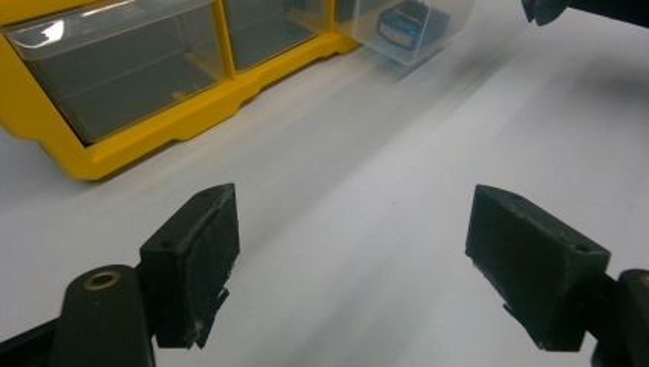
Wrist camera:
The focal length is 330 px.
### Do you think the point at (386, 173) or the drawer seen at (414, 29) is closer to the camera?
Going with the point at (386, 173).

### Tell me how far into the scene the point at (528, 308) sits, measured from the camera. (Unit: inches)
Around 3.0in.

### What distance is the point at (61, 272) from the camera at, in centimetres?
Depth: 19.5cm.

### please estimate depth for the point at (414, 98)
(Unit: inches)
I'd estimate 12.4in.

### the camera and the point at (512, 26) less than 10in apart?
No

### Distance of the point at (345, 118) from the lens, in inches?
Around 11.6in.

